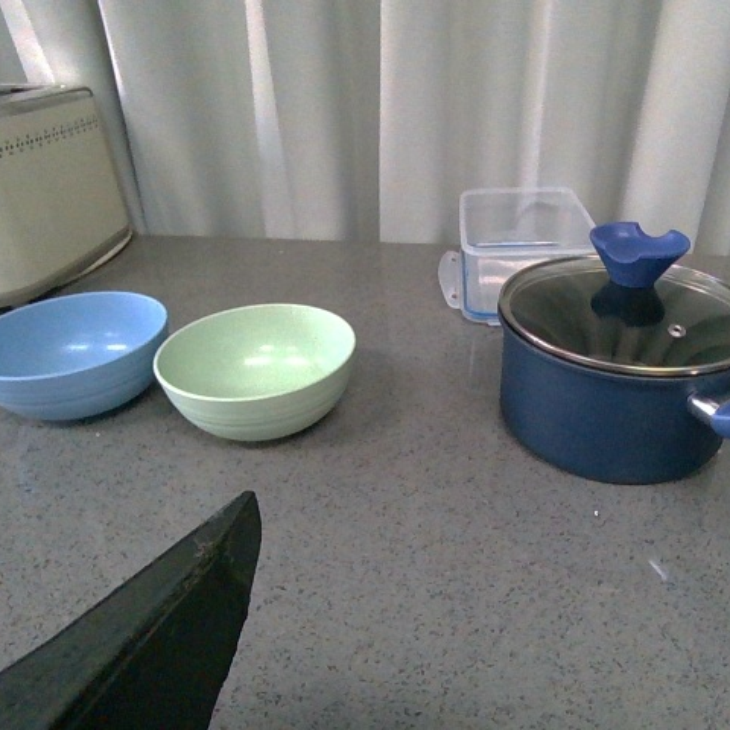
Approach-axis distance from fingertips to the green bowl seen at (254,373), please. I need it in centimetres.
33.2 centimetres along the approach axis.
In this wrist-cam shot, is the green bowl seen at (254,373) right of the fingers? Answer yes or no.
No.
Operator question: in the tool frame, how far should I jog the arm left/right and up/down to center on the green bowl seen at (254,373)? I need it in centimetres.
Shift 16.1 centimetres left and 16.7 centimetres down.
